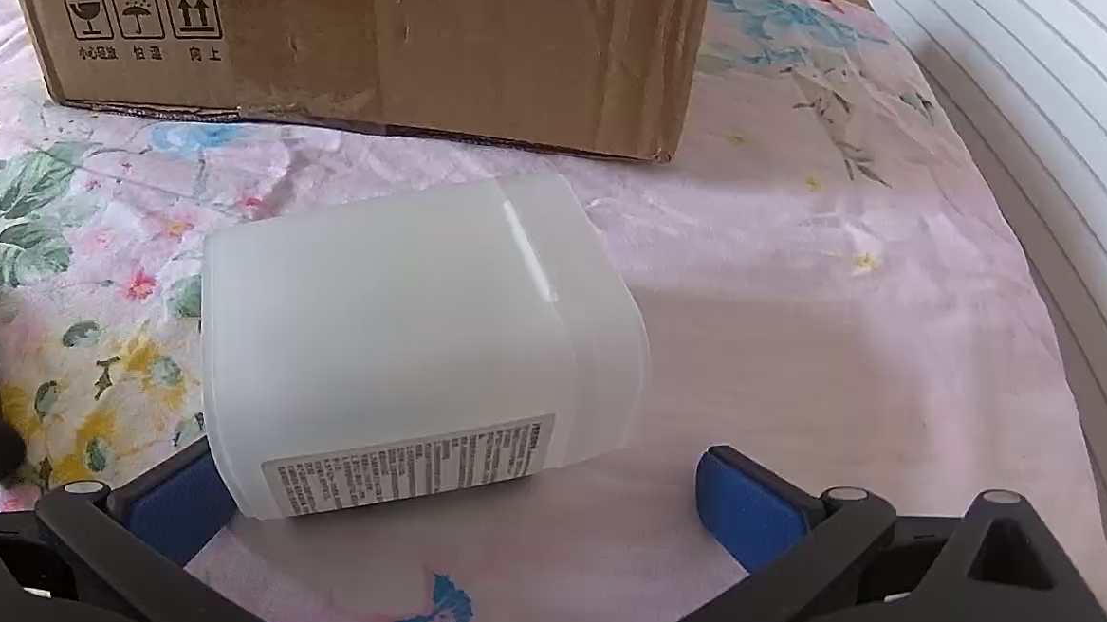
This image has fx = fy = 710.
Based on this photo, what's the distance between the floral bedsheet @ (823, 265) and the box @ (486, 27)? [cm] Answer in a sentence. The direct distance between the floral bedsheet @ (823, 265) and the box @ (486, 27) works out to 12.4 centimeters.
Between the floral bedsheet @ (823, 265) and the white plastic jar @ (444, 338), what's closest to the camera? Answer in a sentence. Of the floral bedsheet @ (823, 265) and the white plastic jar @ (444, 338), the one in front from the camera's view is the white plastic jar.
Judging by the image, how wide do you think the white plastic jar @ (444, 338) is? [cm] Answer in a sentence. The estimated width of the white plastic jar @ (444, 338) is 8.2 centimeters.
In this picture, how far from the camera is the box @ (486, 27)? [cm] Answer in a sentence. The z-distance from the camera to the box @ (486, 27) is 19.9 centimeters.
